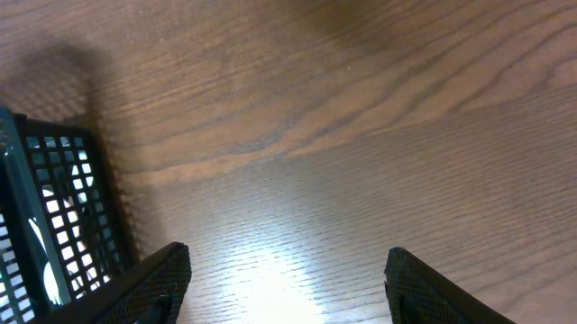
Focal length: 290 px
Question: How far off is the point at 35,225 from whoever took this picture? A rough figure will do.
Answer: 282 mm

Question: I'd like the distance from the camera to the point at 571,129. A rough figure will do.
Answer: 233 mm

Question: What's the distance to the point at 421,204 from the camera position? A rough figure will do.
Answer: 253 mm

Question: Tell me if the point at 373,31 is nearer to the camera than 100 mm. Answer yes or no.
Answer: no

Question: Is the point at 399,58 or the point at 132,184 the nearer one?
Answer: the point at 399,58

